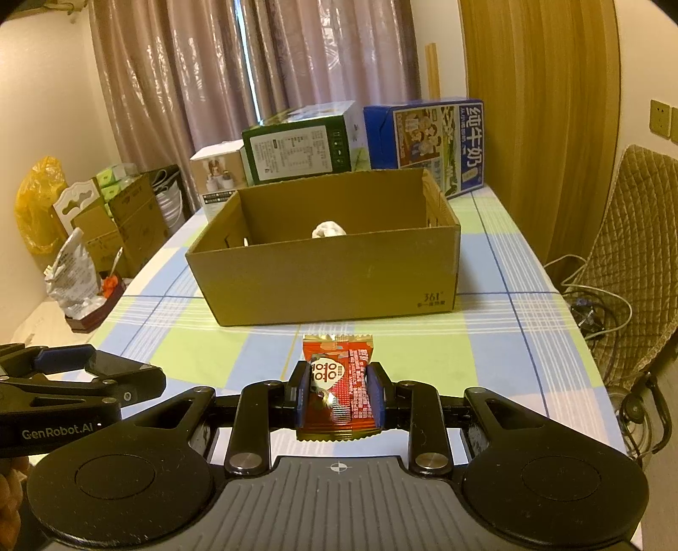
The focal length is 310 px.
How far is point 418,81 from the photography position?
4.070 feet

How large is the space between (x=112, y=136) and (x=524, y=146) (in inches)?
87.08

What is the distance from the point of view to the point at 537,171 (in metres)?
0.70

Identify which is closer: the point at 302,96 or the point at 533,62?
the point at 533,62

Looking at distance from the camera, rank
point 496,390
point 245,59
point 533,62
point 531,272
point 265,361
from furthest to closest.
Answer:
point 245,59, point 533,62, point 531,272, point 265,361, point 496,390

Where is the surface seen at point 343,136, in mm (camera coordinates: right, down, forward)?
(9, -280, 522)

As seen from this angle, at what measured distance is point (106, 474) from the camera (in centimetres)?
4.2

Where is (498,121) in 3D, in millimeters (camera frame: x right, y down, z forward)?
(402, -428, 638)

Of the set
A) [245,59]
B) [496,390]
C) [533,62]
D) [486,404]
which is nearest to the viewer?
[486,404]

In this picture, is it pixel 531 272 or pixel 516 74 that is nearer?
pixel 531 272

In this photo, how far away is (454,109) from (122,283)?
129.4 cm

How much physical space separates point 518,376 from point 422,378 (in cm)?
11.3

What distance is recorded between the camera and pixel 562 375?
292 millimetres

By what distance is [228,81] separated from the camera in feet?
4.21

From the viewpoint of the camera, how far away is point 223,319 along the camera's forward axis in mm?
436

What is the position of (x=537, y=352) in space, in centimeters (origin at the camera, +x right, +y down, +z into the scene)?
(24.4, 7.2, 32.8)

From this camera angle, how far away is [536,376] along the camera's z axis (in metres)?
0.30

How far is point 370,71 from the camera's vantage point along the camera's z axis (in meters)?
1.26

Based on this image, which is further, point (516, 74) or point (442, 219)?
point (516, 74)

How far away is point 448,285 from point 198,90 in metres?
1.67

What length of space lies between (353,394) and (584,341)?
0.37m

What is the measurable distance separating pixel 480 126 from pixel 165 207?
1.51m

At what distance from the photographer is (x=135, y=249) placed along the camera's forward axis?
118.1 cm
